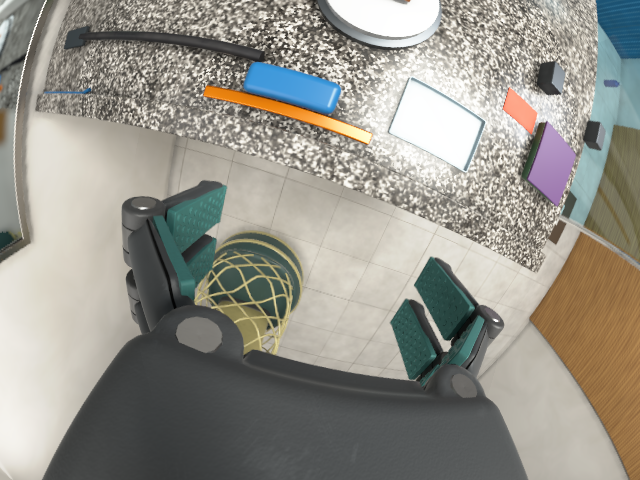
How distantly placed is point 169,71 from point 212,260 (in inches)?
15.39

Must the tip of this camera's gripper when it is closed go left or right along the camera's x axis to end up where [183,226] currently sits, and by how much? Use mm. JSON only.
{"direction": "left", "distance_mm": 49}

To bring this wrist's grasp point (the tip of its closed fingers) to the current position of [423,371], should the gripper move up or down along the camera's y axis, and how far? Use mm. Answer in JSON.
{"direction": "down", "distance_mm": 56}

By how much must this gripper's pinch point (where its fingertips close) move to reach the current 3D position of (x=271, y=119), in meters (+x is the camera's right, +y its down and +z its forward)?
(-0.072, -0.193, 0.202)

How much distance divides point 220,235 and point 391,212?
98.1 centimetres

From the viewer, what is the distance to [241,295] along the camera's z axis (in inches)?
49.30

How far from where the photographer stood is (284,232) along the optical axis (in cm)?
133.6

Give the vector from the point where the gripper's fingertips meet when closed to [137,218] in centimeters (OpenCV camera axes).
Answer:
(-5.5, -1.9, -6.9)

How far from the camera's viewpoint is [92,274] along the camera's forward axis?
72.8cm

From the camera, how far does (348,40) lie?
10.90 inches

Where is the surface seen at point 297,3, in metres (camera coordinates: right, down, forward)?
(-0.035, -0.364, 0.249)

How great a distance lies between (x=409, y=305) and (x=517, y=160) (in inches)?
16.66

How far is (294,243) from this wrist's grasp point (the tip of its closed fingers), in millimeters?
1242

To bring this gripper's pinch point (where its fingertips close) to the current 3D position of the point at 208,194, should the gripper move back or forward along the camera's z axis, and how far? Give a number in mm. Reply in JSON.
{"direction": "back", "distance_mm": 34}

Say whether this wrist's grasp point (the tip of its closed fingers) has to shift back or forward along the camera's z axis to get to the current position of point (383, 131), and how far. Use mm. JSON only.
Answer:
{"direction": "forward", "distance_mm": 206}

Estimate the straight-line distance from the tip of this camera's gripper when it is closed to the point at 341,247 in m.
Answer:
1.244

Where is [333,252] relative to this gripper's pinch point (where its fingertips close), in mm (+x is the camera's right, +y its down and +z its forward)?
(77, 58, 1252)

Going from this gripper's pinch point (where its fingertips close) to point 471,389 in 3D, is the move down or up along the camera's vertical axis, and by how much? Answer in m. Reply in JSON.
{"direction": "down", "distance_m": 0.022}

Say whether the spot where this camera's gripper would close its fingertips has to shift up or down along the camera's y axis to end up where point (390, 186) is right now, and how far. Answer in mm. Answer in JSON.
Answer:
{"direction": "up", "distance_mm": 93}

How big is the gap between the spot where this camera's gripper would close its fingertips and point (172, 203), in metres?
0.078
